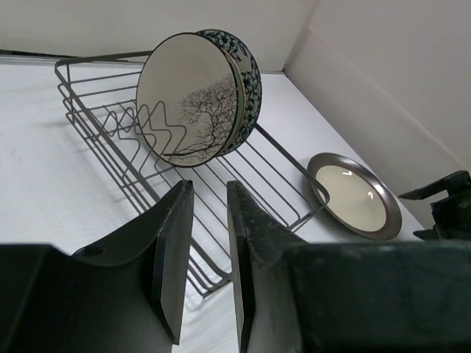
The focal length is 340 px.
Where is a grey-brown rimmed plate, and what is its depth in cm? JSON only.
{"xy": [361, 202], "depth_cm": 72.0}
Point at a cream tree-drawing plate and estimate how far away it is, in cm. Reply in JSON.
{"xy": [189, 93], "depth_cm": 54.5}
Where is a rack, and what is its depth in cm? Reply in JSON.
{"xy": [100, 102], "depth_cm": 64.0}
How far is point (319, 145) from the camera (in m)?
0.835
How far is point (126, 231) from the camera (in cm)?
8.9
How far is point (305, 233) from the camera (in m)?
0.605
